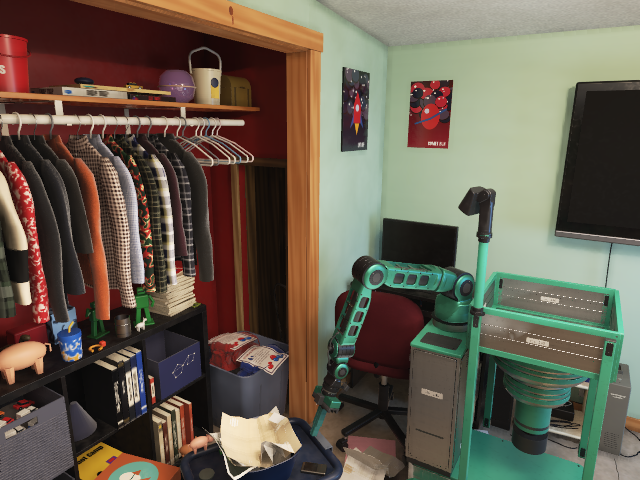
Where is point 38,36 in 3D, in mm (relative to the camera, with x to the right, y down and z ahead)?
(-1102, -797, 1754)

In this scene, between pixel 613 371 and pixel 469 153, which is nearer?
pixel 613 371

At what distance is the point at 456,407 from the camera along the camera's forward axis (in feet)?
5.751

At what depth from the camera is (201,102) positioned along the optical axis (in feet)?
6.916

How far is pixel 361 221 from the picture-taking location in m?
2.764

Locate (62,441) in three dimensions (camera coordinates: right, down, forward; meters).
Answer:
(-0.925, 0.724, 1.610)

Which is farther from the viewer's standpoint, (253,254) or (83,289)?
(253,254)

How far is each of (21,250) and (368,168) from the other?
1.949m

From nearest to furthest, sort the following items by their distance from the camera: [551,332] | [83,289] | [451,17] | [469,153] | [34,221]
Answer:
[34,221], [83,289], [551,332], [451,17], [469,153]

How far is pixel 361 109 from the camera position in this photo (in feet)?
8.308

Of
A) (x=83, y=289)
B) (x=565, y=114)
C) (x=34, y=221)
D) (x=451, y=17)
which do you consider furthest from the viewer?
(x=565, y=114)

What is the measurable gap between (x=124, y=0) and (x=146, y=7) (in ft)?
0.238

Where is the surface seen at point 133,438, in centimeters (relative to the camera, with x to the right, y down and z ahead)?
(-88.1, 93.8, 211.5)

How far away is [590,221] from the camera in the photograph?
227.3 centimetres

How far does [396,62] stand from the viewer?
2.740 metres

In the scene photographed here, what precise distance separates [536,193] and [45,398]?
2517 millimetres

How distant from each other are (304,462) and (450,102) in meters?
2.061

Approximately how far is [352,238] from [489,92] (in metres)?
1.125

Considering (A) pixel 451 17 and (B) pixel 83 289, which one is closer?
(B) pixel 83 289

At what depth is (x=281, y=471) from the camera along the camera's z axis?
5.148ft

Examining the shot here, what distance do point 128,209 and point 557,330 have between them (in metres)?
1.477

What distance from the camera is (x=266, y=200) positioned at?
3124 millimetres

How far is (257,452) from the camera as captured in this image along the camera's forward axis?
1.657m
